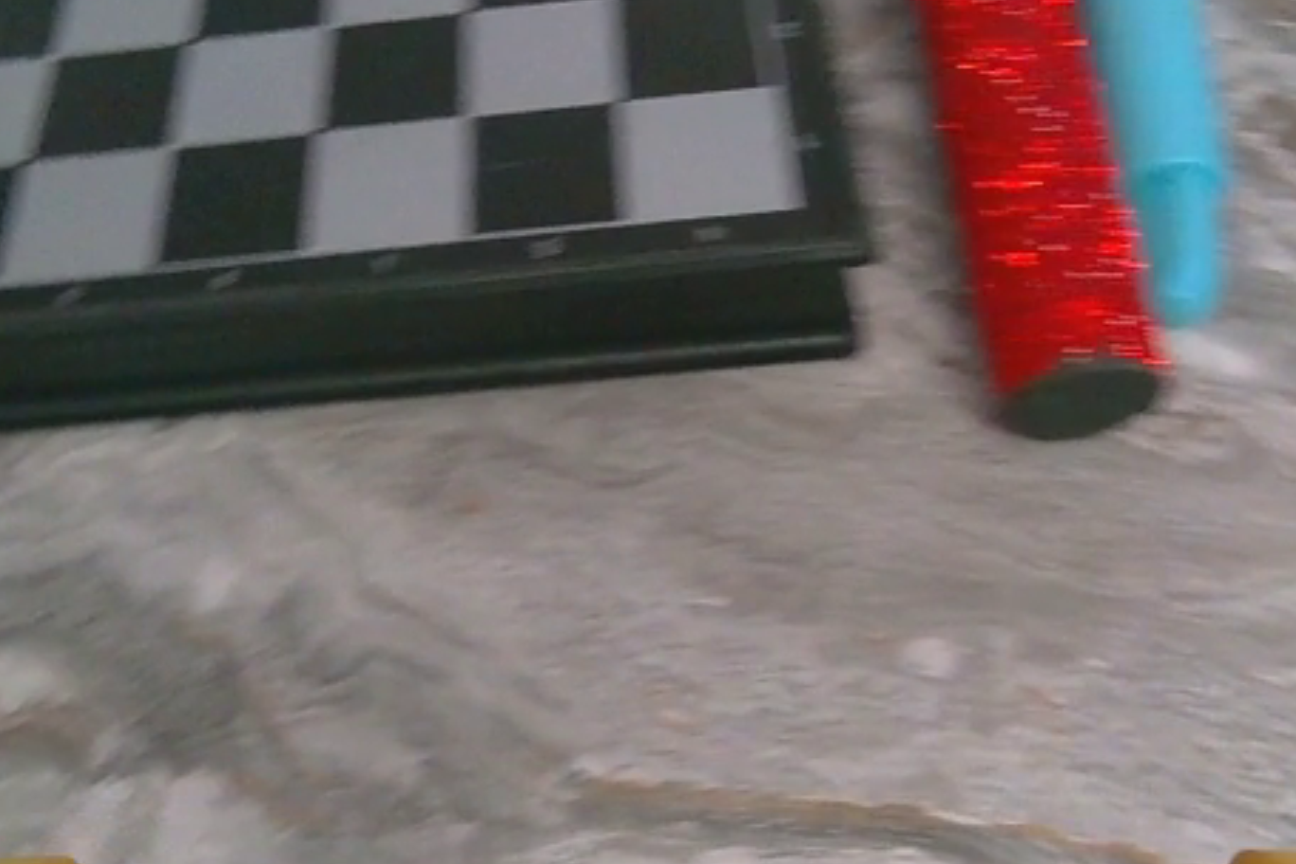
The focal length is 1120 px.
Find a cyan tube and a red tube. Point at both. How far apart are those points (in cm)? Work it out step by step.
Cyan tube: at (1132, 32), depth ≈ 30.4 cm
Red tube: at (1024, 132), depth ≈ 28.5 cm
Offset in the image plane ≈ 5.0 cm
Depth offset = 30.4 - 28.5 = 1.9 cm
Total distance = √(offset in the image plane² + depth offset²) = √(5.0² + 1.9²) = 5.3 cm
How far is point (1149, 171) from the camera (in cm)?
28.7
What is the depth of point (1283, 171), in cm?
31.7
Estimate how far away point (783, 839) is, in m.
0.247
